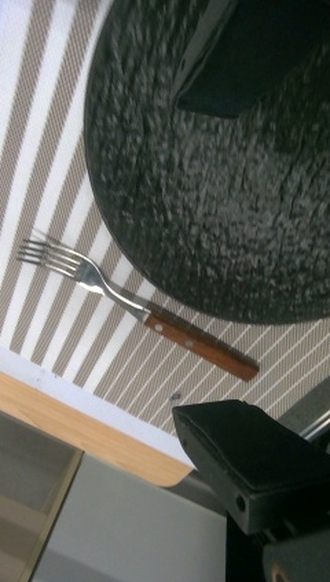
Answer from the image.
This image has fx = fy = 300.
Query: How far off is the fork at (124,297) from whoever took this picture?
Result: 23.2cm
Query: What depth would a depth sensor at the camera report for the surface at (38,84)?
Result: 17.5cm
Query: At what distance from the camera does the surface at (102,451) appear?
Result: 36.5cm
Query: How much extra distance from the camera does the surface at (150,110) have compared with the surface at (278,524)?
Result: 10.2cm
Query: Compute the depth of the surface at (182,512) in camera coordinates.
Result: 118.8cm
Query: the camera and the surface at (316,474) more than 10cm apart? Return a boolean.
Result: false
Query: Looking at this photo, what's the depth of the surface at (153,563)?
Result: 104.7cm
